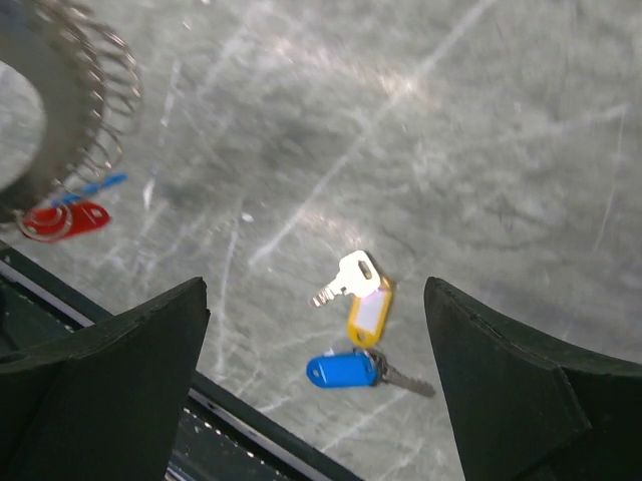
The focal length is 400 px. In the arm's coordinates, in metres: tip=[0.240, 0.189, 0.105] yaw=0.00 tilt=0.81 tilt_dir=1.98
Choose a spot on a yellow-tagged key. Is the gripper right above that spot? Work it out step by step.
Yellow-tagged key: pixel (368, 311)
Where the gripper would land: (382, 248)
Error right in the image ≈ -0.008 m
Error up in the image ≈ -0.038 m
Image right, in the arm's axes = (cos(yaw), sin(yaw)) = (cos(0.00), sin(0.00)) = (1.000, 0.000)
Image up, in the arm's axes = (-sin(yaw), cos(yaw)) = (0.000, 1.000)
Move = error right × image right + error up × image up = -0.008 × (1.000, 0.000) + (-0.038) × (0.000, 1.000) = (-0.008, -0.038) m
Goal = tip + move = (0.240, 0.189) + (-0.008, -0.038) = (0.232, 0.151) m
Distance to move = √((-0.008)² + (-0.038)²) = 0.039 m
Lined up (within 0.02 m)? 0.039 ≥ 0.02, so no
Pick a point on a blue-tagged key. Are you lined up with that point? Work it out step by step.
Blue-tagged key: pixel (114, 179)
Where the gripper would land: (382, 248)
Error right in the image ≈ -0.213 m
Error up in the image ≈ 0.042 m
Image right, in the arm's axes = (cos(yaw), sin(yaw)) = (cos(0.00), sin(0.00)) = (1.000, 0.000)
Image up, in the arm's axes = (-sin(yaw), cos(yaw)) = (0.000, 1.000)
Move = error right × image right + error up × image up = -0.213 × (1.000, 0.000) + 0.042 × (0.000, 1.000) = (-0.213, 0.042) m
Goal = tip + move = (0.240, 0.189) + (-0.213, 0.042) = (0.027, 0.231) m
Distance to move = √((-0.213)² + 0.042²) = 0.217 m
Lined up (within 0.02 m)? 0.217 ≥ 0.02, so no
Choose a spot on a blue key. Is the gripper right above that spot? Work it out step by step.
Blue key: pixel (353, 370)
Where the gripper would land: (382, 248)
Error right in the image ≈ -0.016 m
Error up in the image ≈ -0.078 m
Image right, in the arm's axes = (cos(yaw), sin(yaw)) = (cos(0.00), sin(0.00)) = (1.000, 0.000)
Image up, in the arm's axes = (-sin(yaw), cos(yaw)) = (0.000, 1.000)
Move = error right × image right + error up × image up = -0.016 × (1.000, 0.000) + (-0.078) × (0.000, 1.000) = (-0.016, -0.078) m
Goal = tip + move = (0.240, 0.189) + (-0.016, -0.078) = (0.224, 0.111) m
Distance to move = √((-0.016)² + (-0.078)²) = 0.080 m
Lined up (within 0.02 m)? 0.080 ≥ 0.02, so no
